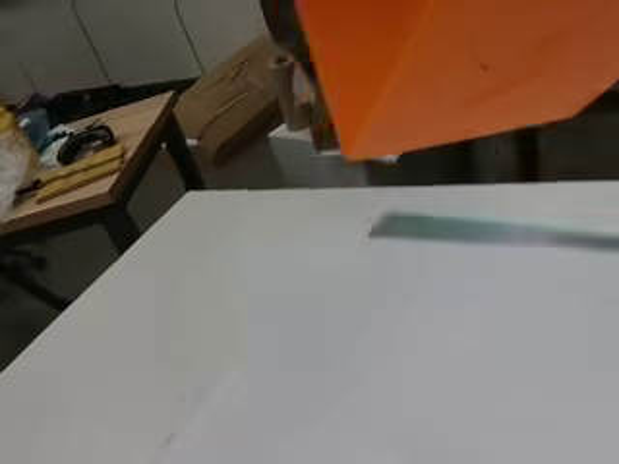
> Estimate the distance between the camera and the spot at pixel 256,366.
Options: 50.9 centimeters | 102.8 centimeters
50.9 centimeters
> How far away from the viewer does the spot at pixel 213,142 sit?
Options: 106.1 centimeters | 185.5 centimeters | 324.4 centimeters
324.4 centimeters
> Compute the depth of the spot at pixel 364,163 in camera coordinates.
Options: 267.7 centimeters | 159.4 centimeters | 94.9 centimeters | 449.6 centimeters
159.4 centimeters
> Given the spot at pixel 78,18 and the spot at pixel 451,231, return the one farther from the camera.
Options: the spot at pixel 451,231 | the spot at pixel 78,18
the spot at pixel 78,18
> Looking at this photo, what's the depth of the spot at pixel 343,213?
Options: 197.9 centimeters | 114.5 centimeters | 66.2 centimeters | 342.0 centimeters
66.2 centimeters
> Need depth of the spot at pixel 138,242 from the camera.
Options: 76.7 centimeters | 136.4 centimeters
76.7 centimeters
